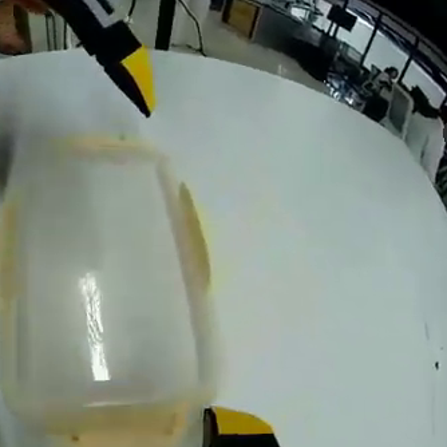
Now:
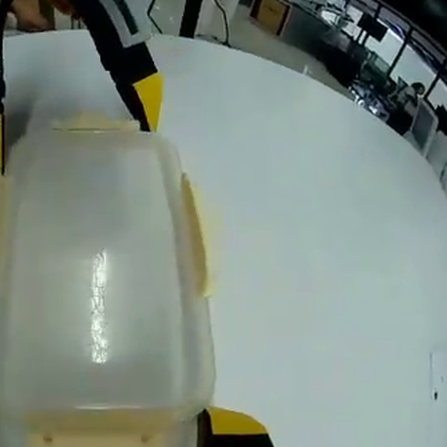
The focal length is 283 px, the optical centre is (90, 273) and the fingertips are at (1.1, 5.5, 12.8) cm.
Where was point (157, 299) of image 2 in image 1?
[163, 300]
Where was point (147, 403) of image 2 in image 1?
[161, 398]
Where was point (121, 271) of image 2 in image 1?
[126, 277]
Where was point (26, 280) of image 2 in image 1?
[35, 288]
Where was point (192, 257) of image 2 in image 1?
[195, 261]
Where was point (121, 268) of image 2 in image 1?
[125, 274]
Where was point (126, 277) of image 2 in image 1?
[131, 283]
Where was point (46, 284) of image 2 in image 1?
[55, 291]
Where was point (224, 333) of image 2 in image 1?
[227, 330]
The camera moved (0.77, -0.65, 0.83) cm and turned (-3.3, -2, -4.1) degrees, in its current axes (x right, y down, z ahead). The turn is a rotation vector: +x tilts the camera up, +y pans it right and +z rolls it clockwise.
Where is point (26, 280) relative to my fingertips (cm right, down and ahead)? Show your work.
In image 1: (35, 288)
Lens distortion: small
Corrected for the turn = (35, 288) rotated by (3.3, 2, 4.1) degrees = (45, 268)
Shift in x = 45 - 26 = 19 px
Pixels from centre = 45 - 90 = -45 px
Depth = (focal length * move right - pixels from centre * move ahead) / shift = (283 * 0.77 - (-45) * 0.83) / 19 = (217.91 - (-37.35)) / 19 = 255.26 / 19 = 13.4 cm
Right of the camera = (x - centre x) * depth / focal length = (26 - 90) * 13.4 / 283 = -3.0 cm
Down from the camera = (y - centre y) * depth / focal length = (280 - 273) * 13.4 / 283 = 0.3 cm
From the fingertips = (right, down, depth) - fingertips = (-3.0, 0.3, 13.4) - (1.1, 5.5, 12.8) = (-4.1, -5.2, 0.6) cm
Between the fingers? no
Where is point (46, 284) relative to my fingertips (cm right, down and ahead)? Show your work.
In image 1: (55, 291)
Lens distortion: small
Corrected for the turn = (55, 291) rotated by (3.3, 2, 4.1) degrees = (64, 272)
Shift in x = 64 - 46 = 18 px
Pixels from centre = 64 - 90 = -26 px
Depth = (focal length * move right - pixels from centre * move ahead) / shift = (283 * 0.77 - (-26) * 0.83) / 18 = (217.91 - (-21.58)) / 18 = 239.49 / 18 = 13.3 cm
Right of the camera = (x - centre x) * depth / focal length = (46 - 90) * 13.3 / 283 = -2.1 cm
Down from the camera = (y - centre y) * depth / focal length = (284 - 273) * 13.3 / 283 = 0.5 cm
From the fingertips = (right, down, depth) - fingertips = (-2.1, 0.5, 13.3) - (1.1, 5.5, 12.8) = (-3.2, -5.0, 0.5) cm
Between the fingers? no
